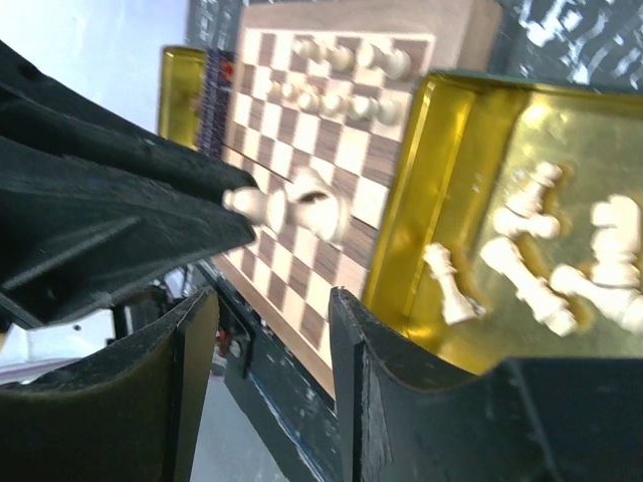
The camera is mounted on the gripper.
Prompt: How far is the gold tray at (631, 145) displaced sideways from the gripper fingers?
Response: right 15.5 cm

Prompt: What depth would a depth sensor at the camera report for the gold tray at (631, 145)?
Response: approx. 18.7 cm

